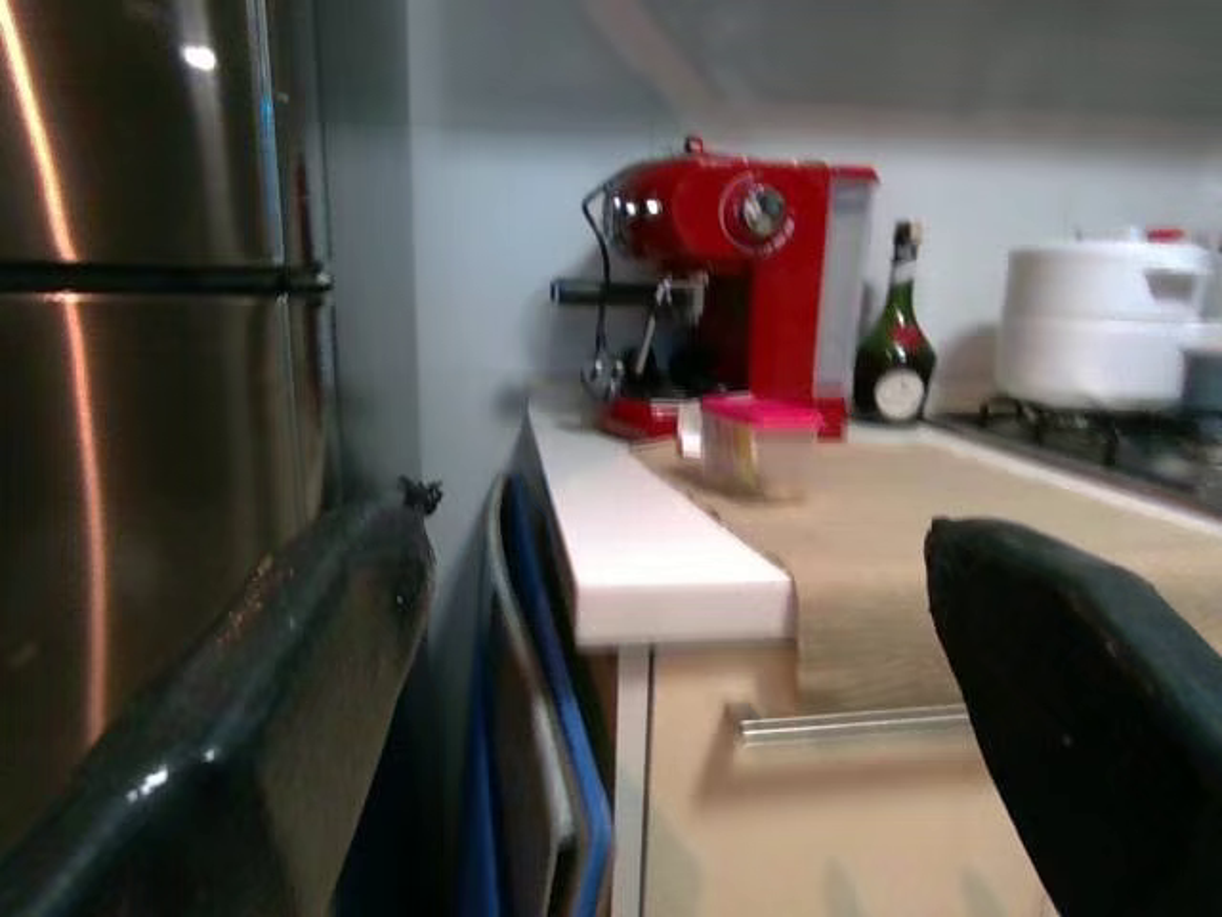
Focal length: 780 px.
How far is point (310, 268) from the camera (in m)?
0.36
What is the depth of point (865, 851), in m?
0.48
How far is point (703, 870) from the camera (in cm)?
46.9
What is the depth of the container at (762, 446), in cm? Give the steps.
Physical size ≈ 8.3 cm
Edges: (702, 437), (813, 455)
Apparent size = √((813 − 702)² + (455 − 437)²) = 112 px
Depth = focal length × physical size / apparent size = 780 × 8.3 / 112 = 57.8 cm
